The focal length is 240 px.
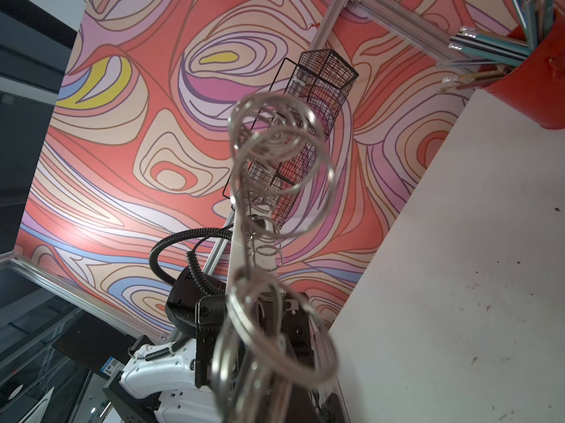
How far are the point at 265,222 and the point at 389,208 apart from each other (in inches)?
21.48

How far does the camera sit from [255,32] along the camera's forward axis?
0.590m

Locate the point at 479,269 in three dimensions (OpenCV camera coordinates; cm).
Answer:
(28.1, 7.8, 36.2)

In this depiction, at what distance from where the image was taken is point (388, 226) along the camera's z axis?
674mm

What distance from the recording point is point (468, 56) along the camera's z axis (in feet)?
1.287

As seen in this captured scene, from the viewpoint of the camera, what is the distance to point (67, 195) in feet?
2.093

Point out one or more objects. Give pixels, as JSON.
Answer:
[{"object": "keyring", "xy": [270, 175]}]

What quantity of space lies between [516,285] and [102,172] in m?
0.874

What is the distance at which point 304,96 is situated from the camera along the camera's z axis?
0.602m

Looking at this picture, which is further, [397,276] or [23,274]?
[23,274]

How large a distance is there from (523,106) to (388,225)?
0.364 m

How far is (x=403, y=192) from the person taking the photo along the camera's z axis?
660mm

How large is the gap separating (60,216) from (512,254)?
100.2cm

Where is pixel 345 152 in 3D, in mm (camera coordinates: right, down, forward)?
(163, -147, 643)

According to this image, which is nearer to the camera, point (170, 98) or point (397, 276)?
point (397, 276)

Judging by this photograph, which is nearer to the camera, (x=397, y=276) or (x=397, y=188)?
(x=397, y=276)

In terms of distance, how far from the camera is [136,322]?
27.69 inches

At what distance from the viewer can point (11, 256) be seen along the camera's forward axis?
0.649 m
